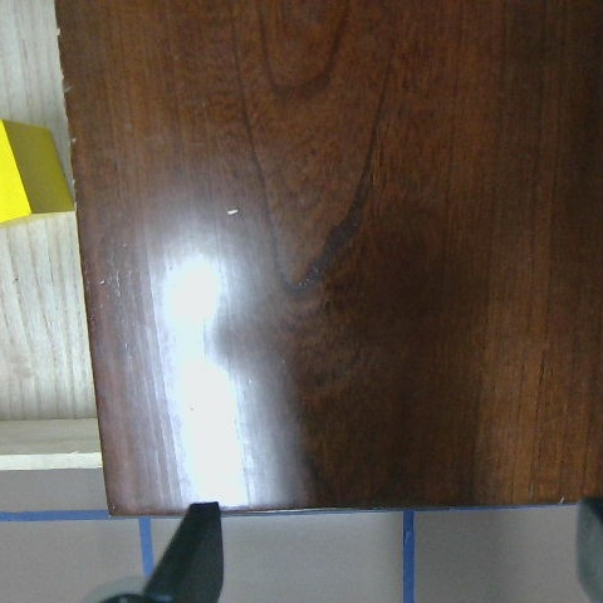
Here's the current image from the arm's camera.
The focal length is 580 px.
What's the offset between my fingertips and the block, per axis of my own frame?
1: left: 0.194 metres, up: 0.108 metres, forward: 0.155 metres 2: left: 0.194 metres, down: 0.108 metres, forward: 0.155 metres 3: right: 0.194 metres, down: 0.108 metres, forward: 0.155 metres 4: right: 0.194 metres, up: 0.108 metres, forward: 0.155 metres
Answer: 1
